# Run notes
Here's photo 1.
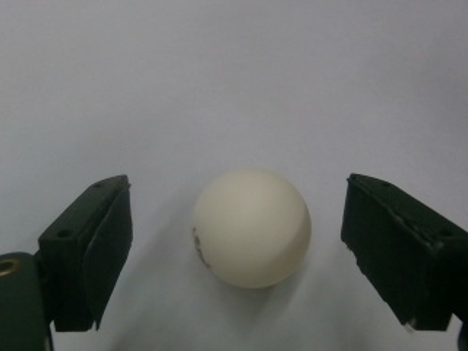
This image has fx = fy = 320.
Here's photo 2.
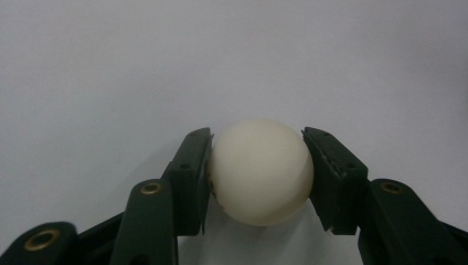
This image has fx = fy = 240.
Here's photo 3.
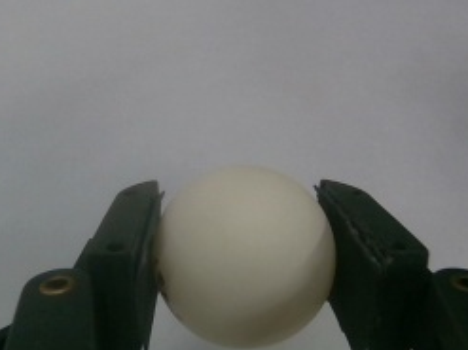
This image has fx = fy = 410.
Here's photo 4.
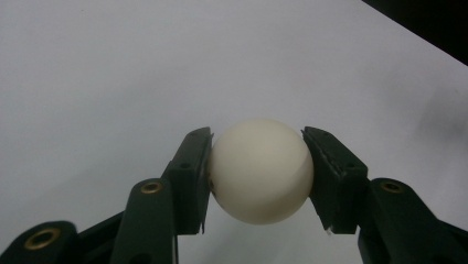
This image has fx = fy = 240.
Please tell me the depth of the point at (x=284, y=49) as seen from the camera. I'd estimate 29.3 cm.
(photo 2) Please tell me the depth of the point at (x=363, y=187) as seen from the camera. Looks like 6.6 cm.
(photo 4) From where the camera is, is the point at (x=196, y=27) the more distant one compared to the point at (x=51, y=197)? yes
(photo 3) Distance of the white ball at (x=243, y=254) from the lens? 7.0 cm, roughly.
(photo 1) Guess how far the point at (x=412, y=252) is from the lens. 7.4 cm, roughly.
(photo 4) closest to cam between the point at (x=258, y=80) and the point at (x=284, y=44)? The point at (x=258, y=80).
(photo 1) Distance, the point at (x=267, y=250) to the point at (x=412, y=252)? It's about 3.8 cm.
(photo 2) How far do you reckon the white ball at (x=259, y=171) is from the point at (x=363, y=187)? approx 2.9 cm
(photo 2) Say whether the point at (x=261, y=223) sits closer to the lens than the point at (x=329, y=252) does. yes
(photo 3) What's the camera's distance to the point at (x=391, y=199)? The depth is 22.9 cm.
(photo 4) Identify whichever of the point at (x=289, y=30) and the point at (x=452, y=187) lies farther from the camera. The point at (x=289, y=30) is the farther one.
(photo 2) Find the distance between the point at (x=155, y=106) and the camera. Somewhere near 13.4 cm.
